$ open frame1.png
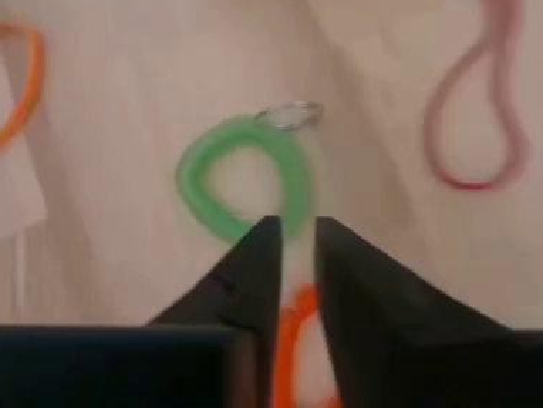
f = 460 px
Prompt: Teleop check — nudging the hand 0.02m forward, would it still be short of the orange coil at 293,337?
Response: yes

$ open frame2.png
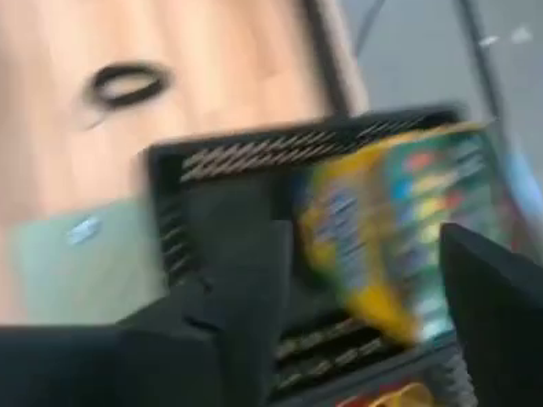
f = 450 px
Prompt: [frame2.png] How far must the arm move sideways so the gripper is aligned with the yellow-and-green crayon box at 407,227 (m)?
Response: Roughly 0.016m to the right.

